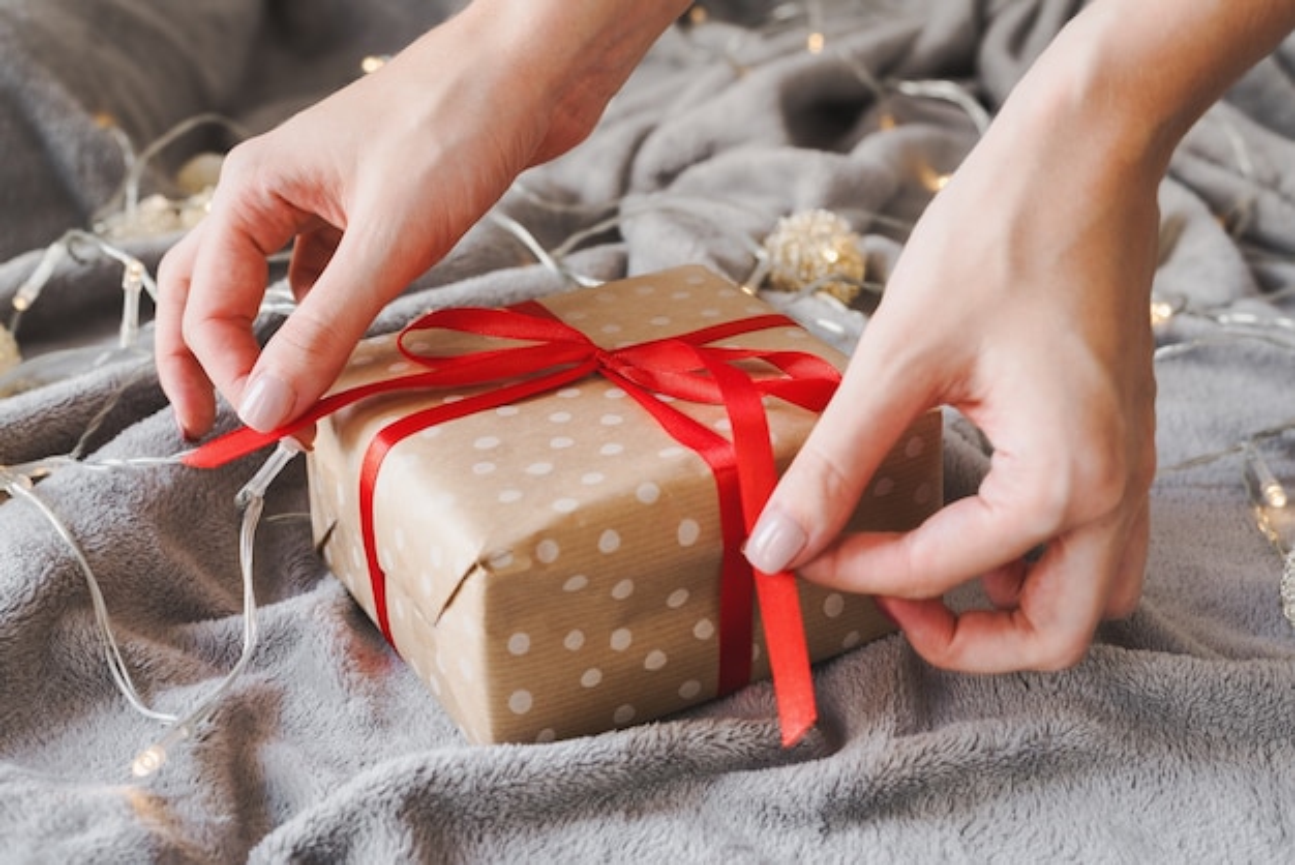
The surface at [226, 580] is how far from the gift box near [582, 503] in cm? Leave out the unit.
15.8
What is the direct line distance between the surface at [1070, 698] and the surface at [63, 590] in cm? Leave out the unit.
28.1
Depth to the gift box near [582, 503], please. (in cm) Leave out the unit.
56.4
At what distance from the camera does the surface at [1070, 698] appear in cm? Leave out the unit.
60.4
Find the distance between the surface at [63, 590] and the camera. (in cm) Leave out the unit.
62.6
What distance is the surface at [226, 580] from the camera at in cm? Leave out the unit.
67.4
